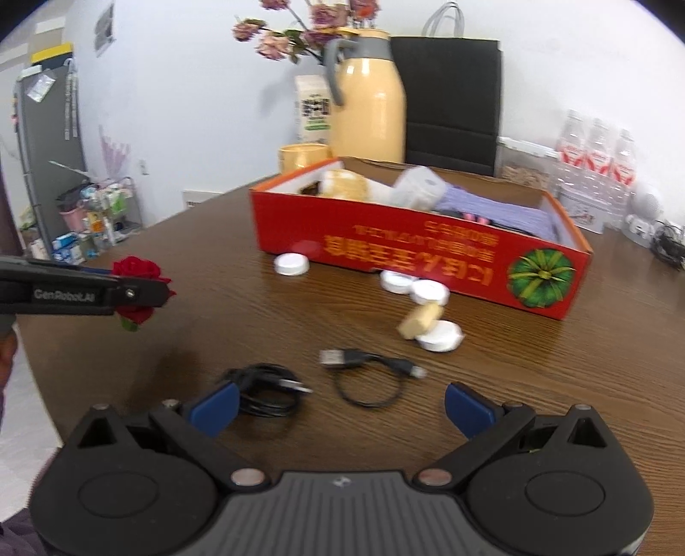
<question>Give the depth of the surface at x=579, y=107 relative to the camera. (Unit: metres)</question>
<answer>0.422 m</answer>
<question>Need depth of the surface at x=107, y=233 from the camera. (Unit: metres)</question>
<answer>1.406 m</answer>
<question>How far from the camera would you say the surface at x=564, y=252 is in metres?</question>
<answer>0.206 m</answer>
